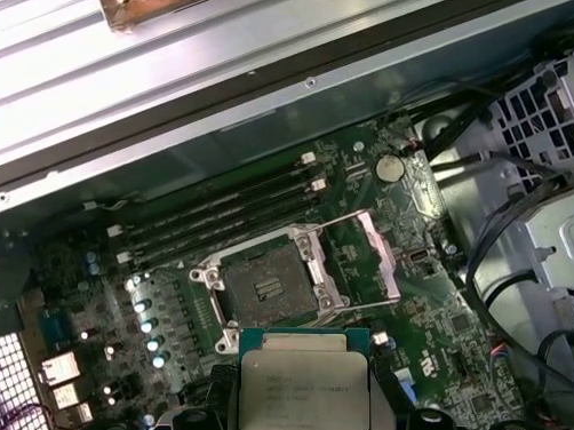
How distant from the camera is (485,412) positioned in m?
0.329

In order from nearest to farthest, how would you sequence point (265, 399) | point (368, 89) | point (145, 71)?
point (265, 399)
point (368, 89)
point (145, 71)

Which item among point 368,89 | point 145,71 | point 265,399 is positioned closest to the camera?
point 265,399

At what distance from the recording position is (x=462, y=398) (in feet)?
1.081

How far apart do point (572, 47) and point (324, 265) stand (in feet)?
0.671

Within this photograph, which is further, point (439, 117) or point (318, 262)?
point (439, 117)

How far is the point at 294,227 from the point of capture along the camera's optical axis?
0.332 meters

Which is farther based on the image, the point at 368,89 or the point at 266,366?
the point at 368,89

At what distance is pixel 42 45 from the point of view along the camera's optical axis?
1.160 ft

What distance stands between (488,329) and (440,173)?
4.75 inches

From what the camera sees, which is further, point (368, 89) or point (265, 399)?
point (368, 89)

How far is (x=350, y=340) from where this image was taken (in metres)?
0.171

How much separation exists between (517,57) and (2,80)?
0.390 metres

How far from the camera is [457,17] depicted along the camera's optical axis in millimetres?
190

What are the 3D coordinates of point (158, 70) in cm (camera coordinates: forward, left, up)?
(35.5, 10.2, 11.5)

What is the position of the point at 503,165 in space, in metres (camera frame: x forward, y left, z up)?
(0.349, -0.166, 0.038)

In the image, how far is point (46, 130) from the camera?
0.348m

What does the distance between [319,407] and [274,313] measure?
0.175 meters

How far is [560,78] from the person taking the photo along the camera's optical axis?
26.2 cm

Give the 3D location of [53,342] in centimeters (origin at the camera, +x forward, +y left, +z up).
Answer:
(31.8, 16.6, -9.1)

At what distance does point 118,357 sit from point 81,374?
27 mm

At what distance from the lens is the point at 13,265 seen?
0.887 ft

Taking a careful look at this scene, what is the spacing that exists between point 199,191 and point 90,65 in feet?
0.455
